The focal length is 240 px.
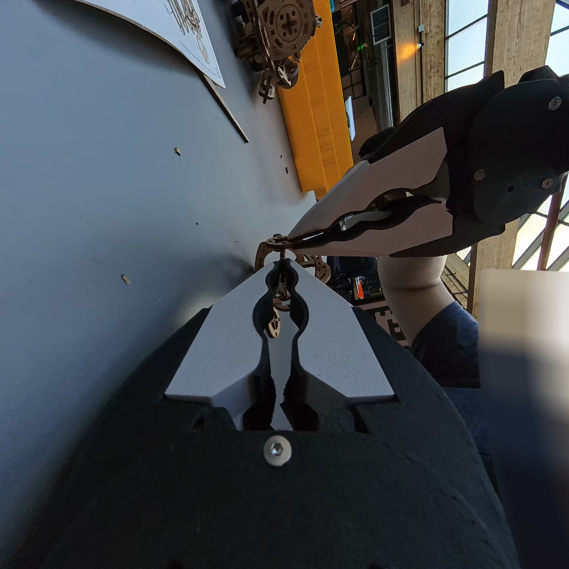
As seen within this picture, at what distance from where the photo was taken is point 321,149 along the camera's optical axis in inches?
16.82

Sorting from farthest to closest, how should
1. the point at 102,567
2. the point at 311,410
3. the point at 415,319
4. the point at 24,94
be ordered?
the point at 415,319 > the point at 311,410 > the point at 24,94 > the point at 102,567

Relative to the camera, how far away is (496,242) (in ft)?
13.04

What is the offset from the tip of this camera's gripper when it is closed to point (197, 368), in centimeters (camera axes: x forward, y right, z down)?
(-8.1, -2.6, 4.0)

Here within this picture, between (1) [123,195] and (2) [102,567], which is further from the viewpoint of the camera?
(1) [123,195]

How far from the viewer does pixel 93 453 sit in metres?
0.05

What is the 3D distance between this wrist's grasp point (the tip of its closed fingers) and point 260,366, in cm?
9.0

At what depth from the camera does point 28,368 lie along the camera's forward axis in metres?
0.06

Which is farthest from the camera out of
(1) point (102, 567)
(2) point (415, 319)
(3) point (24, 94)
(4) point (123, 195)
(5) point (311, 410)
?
(2) point (415, 319)

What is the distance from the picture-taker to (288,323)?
10.12 inches

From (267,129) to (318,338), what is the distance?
313 millimetres

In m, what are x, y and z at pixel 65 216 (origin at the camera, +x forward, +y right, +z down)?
(0.070, -0.064, -0.020)

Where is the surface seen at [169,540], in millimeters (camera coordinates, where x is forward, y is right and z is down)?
(39, -19, 42)

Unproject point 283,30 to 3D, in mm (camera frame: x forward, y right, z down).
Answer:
(232, -1, -246)

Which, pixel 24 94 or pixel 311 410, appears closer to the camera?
pixel 24 94

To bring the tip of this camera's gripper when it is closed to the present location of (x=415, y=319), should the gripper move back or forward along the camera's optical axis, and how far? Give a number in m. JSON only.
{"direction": "forward", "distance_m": 0.257}

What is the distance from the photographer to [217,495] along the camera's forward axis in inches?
1.74

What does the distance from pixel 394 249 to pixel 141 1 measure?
0.17m

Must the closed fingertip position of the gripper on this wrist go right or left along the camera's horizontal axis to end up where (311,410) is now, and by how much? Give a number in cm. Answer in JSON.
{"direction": "right", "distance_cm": 2.3}

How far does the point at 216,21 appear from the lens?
204 millimetres

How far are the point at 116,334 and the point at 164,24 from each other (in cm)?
14.6

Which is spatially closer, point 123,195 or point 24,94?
point 24,94

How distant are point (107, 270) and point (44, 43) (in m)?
0.07

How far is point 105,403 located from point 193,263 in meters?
0.07

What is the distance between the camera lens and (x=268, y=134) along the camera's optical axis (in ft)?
1.00

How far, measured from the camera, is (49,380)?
2.37 inches

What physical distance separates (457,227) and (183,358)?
17.2 cm
